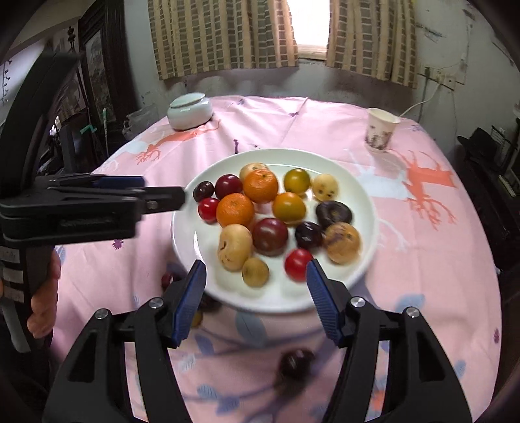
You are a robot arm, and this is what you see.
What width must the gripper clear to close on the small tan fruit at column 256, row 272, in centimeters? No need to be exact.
3 cm
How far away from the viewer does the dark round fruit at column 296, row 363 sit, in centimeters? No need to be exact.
13 cm
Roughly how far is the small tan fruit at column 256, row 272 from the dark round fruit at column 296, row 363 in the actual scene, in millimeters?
94 mm
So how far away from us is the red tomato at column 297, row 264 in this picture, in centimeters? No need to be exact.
19 cm
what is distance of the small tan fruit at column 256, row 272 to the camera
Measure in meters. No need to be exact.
0.18 m
